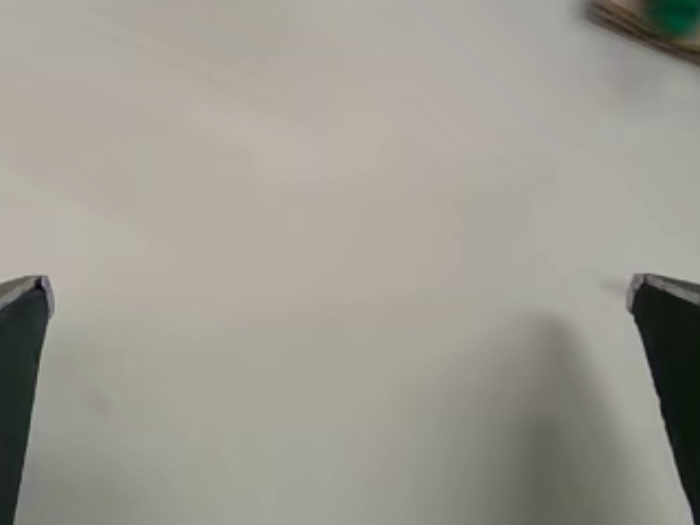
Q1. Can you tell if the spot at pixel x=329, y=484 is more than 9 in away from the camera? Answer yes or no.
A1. no

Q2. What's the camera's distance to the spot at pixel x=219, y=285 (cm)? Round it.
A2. 11 cm

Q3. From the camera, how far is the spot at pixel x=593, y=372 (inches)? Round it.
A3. 5 in

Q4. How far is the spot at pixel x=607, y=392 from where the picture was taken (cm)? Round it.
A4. 11 cm

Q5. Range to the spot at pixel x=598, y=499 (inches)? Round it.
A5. 4 in

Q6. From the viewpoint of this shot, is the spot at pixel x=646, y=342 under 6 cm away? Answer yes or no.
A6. no

